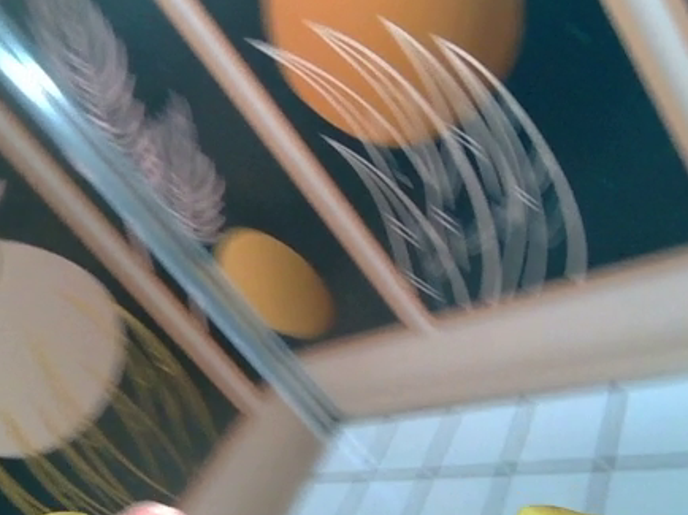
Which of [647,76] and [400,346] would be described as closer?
[647,76]

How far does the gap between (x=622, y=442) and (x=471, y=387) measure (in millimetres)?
228

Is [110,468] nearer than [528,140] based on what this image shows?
No

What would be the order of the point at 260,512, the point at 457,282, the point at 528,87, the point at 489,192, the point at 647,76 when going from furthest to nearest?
the point at 260,512 → the point at 457,282 → the point at 489,192 → the point at 528,87 → the point at 647,76

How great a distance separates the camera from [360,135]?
2.108 feet

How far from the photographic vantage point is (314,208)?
0.729 m

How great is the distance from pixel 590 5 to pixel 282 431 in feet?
2.197

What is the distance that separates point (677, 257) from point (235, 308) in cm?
55.4

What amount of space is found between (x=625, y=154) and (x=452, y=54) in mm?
164

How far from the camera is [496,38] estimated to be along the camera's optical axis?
1.742 ft

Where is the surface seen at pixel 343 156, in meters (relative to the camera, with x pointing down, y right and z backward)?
(-0.105, -0.002, -0.666)

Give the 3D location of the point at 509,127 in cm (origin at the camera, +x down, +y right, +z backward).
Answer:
(-11.2, 14.3, -57.1)

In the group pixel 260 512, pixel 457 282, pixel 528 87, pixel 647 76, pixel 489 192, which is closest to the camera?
pixel 647 76

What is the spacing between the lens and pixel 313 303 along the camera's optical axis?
832mm

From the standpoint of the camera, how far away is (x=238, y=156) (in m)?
0.731

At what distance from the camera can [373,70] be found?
594 millimetres

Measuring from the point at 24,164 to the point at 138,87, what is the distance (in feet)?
0.587

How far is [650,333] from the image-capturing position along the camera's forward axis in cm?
63.2

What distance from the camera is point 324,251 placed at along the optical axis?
76.4 centimetres

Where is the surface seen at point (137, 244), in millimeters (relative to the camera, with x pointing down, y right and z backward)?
(-18, -282, -836)

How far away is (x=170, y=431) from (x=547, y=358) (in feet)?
1.552

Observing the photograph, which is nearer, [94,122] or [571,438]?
[571,438]

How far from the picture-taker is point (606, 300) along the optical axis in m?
0.633
